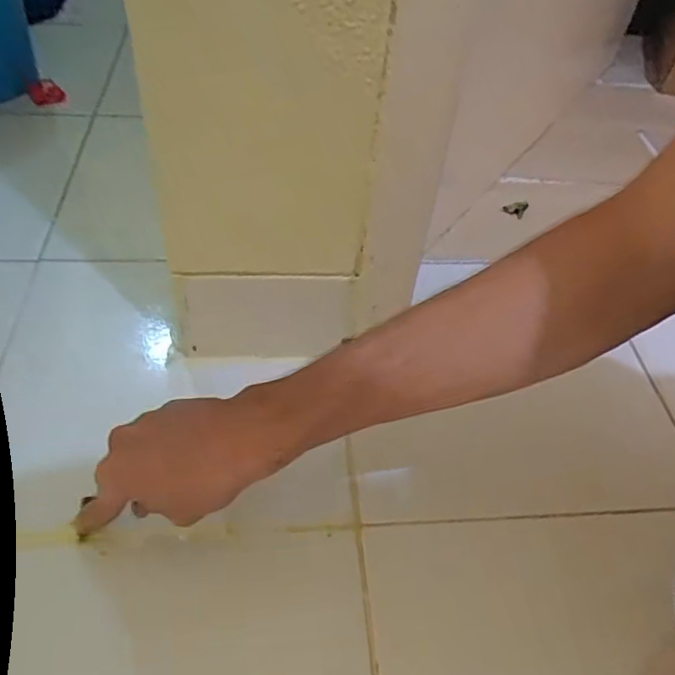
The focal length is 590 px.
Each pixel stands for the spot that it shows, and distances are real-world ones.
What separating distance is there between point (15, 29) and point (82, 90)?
10.4 cm

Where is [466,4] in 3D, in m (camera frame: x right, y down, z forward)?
(0.078, -0.201, 0.357)

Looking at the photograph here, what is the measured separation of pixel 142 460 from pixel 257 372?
0.21 m

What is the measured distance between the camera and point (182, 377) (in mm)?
545

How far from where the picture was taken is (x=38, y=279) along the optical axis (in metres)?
0.60

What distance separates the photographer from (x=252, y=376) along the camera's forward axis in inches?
21.70

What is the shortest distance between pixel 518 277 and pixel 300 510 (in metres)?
0.24

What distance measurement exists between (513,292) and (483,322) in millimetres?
23

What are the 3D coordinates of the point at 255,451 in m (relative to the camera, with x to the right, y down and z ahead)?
(-0.046, 0.063, 0.328)

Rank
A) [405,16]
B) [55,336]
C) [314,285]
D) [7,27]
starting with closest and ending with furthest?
[405,16]
[314,285]
[55,336]
[7,27]

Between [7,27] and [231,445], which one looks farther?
[7,27]

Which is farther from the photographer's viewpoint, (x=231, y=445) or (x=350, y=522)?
(x=350, y=522)

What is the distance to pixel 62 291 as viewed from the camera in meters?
0.62

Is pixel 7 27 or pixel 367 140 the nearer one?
pixel 367 140

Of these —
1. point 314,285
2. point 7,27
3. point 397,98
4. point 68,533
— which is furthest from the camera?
point 7,27

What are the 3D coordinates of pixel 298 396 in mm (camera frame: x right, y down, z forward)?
(-22, 33, 326)

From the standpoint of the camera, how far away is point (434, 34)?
358 mm

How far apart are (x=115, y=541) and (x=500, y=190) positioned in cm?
58.5

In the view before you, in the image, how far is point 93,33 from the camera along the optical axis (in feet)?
3.32

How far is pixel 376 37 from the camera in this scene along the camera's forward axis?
1.105 feet

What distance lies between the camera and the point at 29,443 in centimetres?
65.2

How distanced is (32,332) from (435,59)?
49.2cm

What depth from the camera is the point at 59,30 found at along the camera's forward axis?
0.97m
